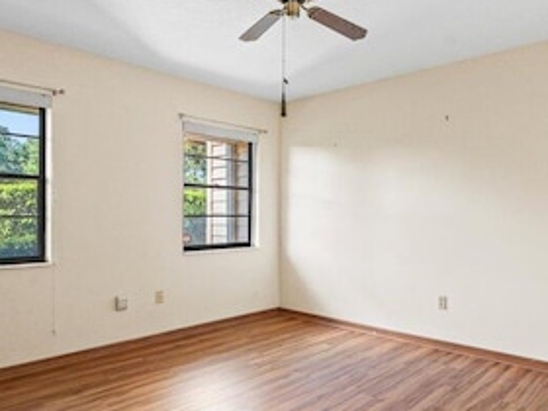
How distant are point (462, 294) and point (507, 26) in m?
2.13

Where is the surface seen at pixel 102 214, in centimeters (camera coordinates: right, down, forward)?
(-139, 9, 413)

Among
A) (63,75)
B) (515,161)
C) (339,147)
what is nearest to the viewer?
(515,161)

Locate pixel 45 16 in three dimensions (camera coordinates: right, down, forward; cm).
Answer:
(-147, -126, 337)

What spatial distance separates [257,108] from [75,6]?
7.67 feet

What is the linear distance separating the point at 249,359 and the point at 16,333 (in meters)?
1.72

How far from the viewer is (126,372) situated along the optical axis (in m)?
3.53

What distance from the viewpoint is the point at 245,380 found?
3236 millimetres

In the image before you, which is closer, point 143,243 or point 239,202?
point 143,243

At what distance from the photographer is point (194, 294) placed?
4.69 meters

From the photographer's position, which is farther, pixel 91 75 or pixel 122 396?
pixel 91 75

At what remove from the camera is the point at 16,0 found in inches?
124

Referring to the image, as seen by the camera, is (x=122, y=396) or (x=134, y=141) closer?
(x=122, y=396)

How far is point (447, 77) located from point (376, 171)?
43.0 inches

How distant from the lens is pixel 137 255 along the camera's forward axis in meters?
4.32

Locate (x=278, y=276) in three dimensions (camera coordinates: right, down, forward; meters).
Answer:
(0.12, 0.87, 5.40)

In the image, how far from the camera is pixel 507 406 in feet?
8.43

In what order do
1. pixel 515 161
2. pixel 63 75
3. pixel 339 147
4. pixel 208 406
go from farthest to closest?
pixel 339 147 → pixel 63 75 → pixel 515 161 → pixel 208 406

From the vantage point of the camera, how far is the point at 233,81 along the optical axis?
464cm

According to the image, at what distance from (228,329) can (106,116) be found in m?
2.28

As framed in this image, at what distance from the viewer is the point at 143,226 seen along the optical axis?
436 centimetres

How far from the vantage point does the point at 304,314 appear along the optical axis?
200 inches

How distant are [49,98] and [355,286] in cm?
312
